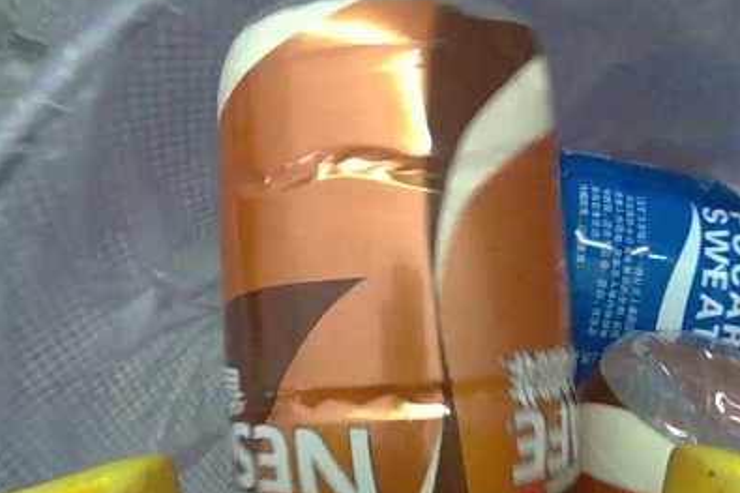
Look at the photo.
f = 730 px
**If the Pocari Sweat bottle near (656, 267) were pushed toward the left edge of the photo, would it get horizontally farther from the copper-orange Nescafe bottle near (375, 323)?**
No

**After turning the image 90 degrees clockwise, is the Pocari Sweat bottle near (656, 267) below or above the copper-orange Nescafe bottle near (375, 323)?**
Below

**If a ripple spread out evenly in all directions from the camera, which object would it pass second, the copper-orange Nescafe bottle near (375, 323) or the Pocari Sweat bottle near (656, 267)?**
The Pocari Sweat bottle

